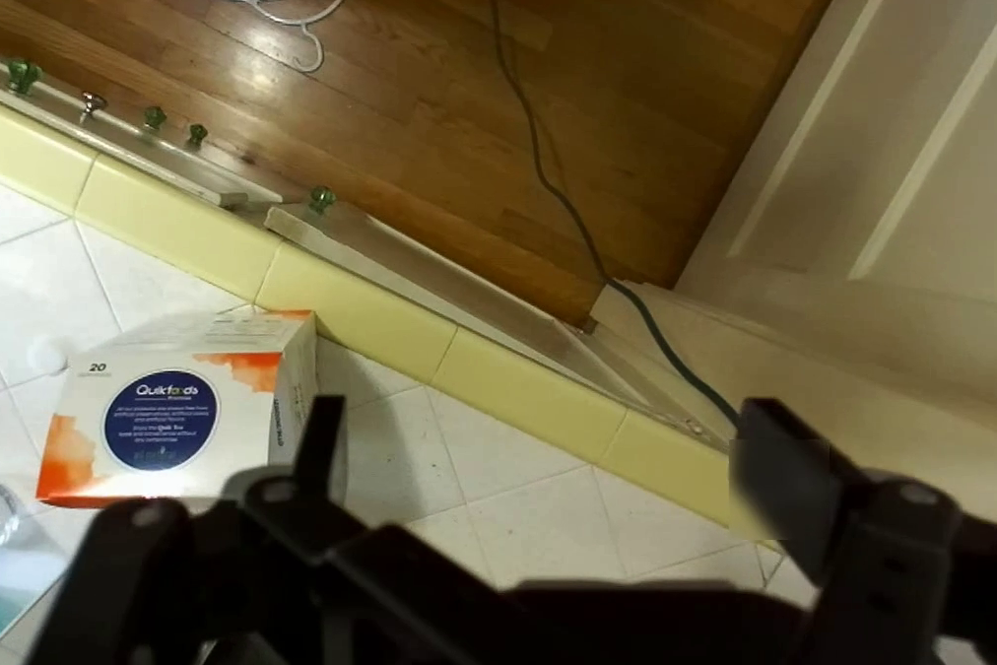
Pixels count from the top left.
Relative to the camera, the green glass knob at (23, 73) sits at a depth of 68.6 centimetres.
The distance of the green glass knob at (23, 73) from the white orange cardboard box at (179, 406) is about 45.5 centimetres.
